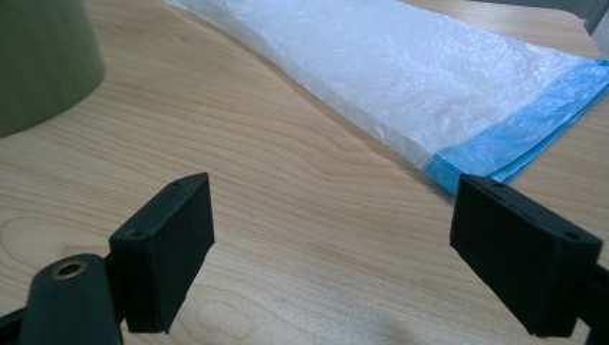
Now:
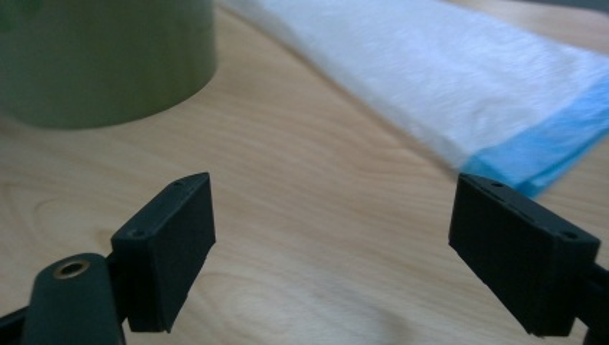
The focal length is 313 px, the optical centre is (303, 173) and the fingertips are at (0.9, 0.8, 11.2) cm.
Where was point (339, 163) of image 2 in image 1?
[306, 168]
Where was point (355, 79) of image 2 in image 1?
[324, 85]
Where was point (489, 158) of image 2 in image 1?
[451, 157]
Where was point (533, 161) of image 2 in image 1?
[495, 158]
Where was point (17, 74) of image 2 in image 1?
out of view
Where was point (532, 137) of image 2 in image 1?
[495, 134]
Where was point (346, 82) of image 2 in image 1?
[316, 88]
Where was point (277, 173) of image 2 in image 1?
[245, 181]
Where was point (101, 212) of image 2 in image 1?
[67, 228]
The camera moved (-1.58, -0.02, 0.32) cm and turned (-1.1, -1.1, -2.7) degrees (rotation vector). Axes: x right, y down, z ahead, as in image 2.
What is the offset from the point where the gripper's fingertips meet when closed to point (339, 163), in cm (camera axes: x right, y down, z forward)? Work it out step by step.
In image 1: (306, 168)
Lens distortion: small
Corrected for the turn = (306, 168) rotated by (1.1, 1.1, 2.7) degrees = (312, 162)
Shift in x = 312 − 339 = -27 px
Pixels from centre = 312 − 303 = 9 px
Depth = (focal length × move right − pixels from centre × move ahead) / shift = (313 × (-1.58) − 9 × 0.32) / (-27) = (-494.54 − 2.88) / (-27) = -497.42 / (-27) = 18.4 cm
Right of the camera = (x − centre x) × depth / focal length = (339 − 303) × 18.4 / 313 = 2.1 cm
Down from the camera = (y − centre y) × depth / focal length = (163 − 173) × 18.4 / 313 = -0.6 cm
From the fingertips = (right, down, depth) − fingertips = (2.1, -0.6, 18.4) − (0.9, 0.8, 11.2) = (1.2, -1.4, 7.2) cm
Would the fingertips close on that exact spot? no
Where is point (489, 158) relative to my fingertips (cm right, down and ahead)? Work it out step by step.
In image 1: (451, 157)
Lens distortion: small
Corrected for the turn = (451, 157) rotated by (1.1, 1.1, 2.7) degrees = (459, 158)
Shift in x = 459 − 489 = -30 px
Pixels from centre = 459 − 303 = 156 px
Depth = (focal length × move right − pixels from centre × move ahead) / shift = (313 × (-1.58) − 156 × 0.32) / (-30) = (-494.54 − 49.92) / (-30) = -544.46 / (-30) = 18.1 cm
Right of the camera = (x − centre x) × depth / focal length = (489 − 303) × 18.1 / 313 = 10.8 cm
Down from the camera = (y − centre y) × depth / focal length = (158 − 173) × 18.1 / 313 = -0.9 cm
From the fingertips = (right, down, depth) − fingertips = (10.8, -0.9, 18.1) − (0.9, 0.8, 11.2) = (9.9, -1.7, 6.9) cm
Would the fingertips close on that exact spot? no
